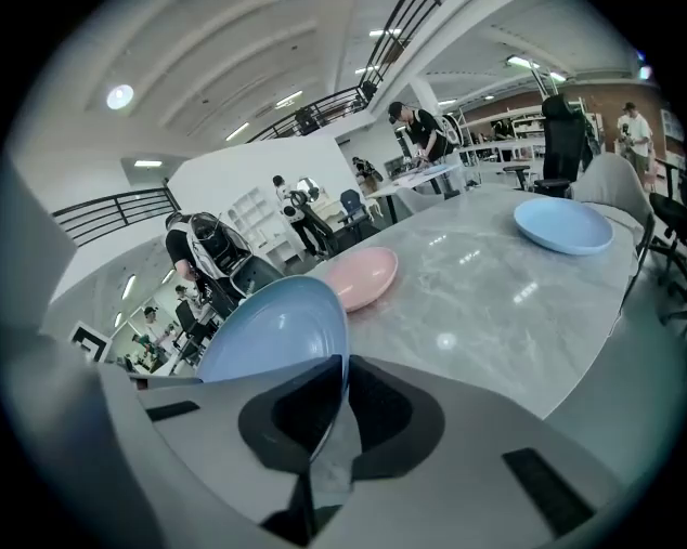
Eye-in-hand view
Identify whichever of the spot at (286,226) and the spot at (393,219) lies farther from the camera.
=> the spot at (286,226)
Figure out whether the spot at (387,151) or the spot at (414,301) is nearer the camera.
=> the spot at (414,301)
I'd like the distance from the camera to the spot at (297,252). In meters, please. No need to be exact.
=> ~3.5 m
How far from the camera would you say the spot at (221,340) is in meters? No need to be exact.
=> ~0.2 m
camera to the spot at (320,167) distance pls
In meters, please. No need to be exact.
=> ~3.2 m
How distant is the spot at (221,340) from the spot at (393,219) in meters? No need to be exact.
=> ~1.8 m
